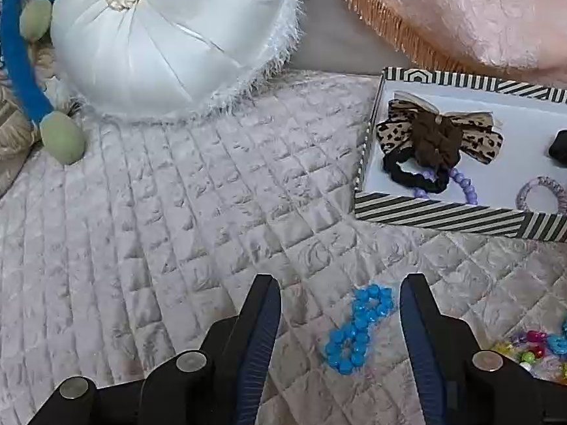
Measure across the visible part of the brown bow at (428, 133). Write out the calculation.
Real size ≈ 13.3 cm
Edge pixels: (380, 122), (499, 149)
Size in pixels = √((499 − 380)² + (149 − 122)²) = 122 px
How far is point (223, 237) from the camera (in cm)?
34.8
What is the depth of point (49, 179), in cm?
41.7
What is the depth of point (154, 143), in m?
0.458
